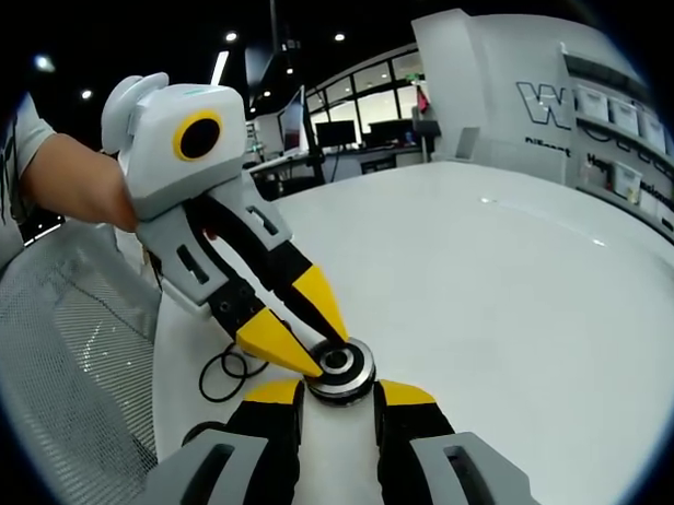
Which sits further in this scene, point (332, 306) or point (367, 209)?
point (367, 209)

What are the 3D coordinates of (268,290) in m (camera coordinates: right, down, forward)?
(-0.042, 0.023, 0.137)

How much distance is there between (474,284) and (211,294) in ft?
0.68

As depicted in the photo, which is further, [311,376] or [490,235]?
[490,235]

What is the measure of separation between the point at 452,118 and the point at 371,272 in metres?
2.28

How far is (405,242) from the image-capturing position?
0.27 meters

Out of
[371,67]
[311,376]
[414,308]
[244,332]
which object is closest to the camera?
[244,332]

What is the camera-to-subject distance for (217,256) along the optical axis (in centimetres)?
11.0

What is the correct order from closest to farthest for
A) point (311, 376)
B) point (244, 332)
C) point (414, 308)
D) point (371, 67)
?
point (244, 332)
point (311, 376)
point (414, 308)
point (371, 67)

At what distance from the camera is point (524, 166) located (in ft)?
4.23

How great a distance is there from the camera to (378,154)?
6.305ft

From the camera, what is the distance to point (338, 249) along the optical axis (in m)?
0.28

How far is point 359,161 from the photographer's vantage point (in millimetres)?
1881

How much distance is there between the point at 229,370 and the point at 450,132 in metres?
2.42

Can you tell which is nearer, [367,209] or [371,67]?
[367,209]

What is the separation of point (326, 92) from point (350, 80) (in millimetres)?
702

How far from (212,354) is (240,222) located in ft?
0.38

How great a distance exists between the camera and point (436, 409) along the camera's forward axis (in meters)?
0.07

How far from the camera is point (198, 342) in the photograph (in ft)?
0.56

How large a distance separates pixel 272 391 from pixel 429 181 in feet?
1.90

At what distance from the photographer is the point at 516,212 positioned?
0.32 m

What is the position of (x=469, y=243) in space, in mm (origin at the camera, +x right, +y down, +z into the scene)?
(161, -13, 249)

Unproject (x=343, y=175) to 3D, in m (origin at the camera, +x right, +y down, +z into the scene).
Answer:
(0.050, -0.666, 1.924)
